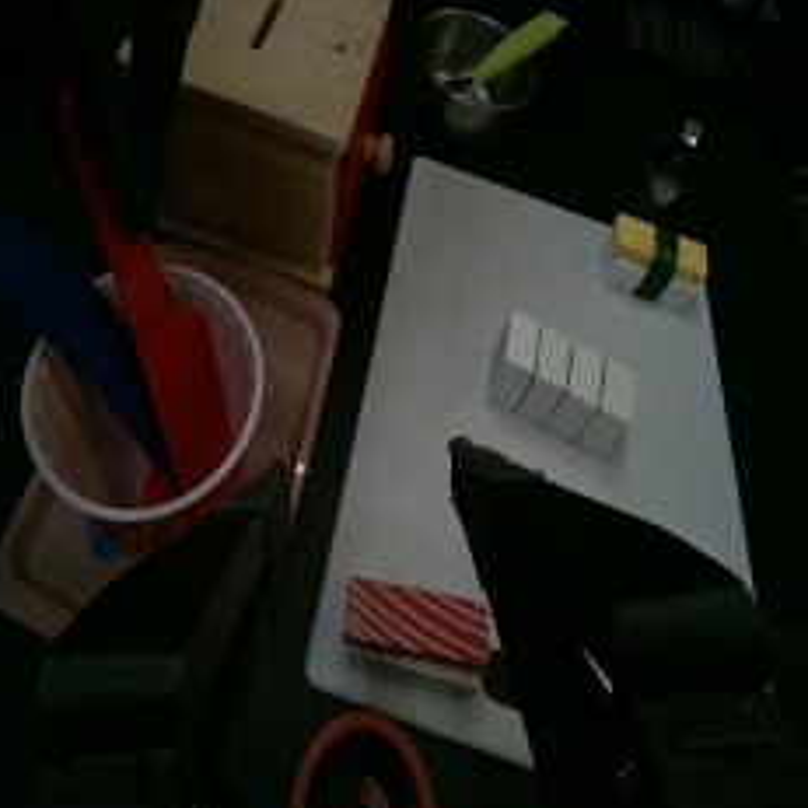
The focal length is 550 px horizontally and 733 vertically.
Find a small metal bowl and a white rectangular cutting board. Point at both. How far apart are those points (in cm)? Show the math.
Small metal bowl: at (452, 43), depth ≈ 55.0 cm
White rectangular cutting board: at (470, 253), depth ≈ 45.8 cm
Gap in the image plane ≈ 17.7 cm
Depth gap = 55.0 − 45.8 = 9.2 cm
Total distance = √(gap in the image plane² + depth gap²) = √(17.7² + 9.2²) = 19.9 cm
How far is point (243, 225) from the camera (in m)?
0.399
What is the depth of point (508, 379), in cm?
37.2
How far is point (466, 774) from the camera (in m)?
0.290
